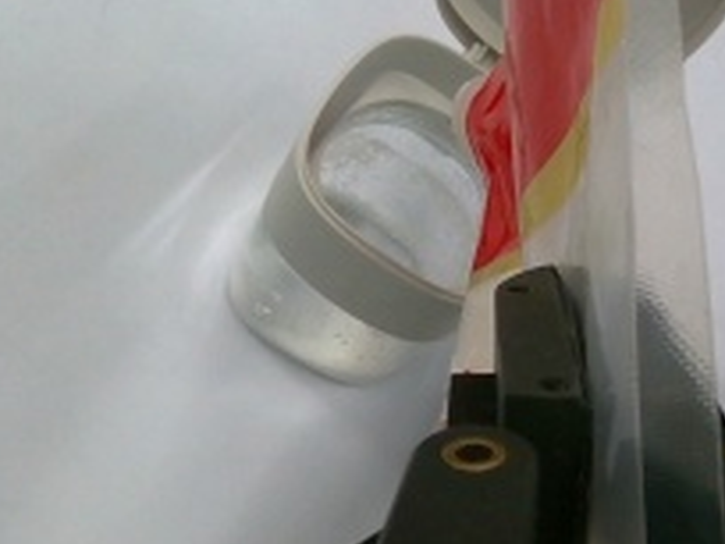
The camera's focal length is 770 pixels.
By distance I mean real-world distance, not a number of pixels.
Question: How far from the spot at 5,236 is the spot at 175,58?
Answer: 0.095 m

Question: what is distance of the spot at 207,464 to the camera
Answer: 0.270 m

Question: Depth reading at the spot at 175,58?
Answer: 0.320 m

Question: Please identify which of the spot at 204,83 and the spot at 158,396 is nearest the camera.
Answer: the spot at 158,396

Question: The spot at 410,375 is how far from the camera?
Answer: 0.304 m

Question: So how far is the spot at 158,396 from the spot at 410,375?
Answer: 0.093 m

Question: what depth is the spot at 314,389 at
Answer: 0.291 m

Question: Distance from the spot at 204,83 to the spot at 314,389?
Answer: 0.127 m

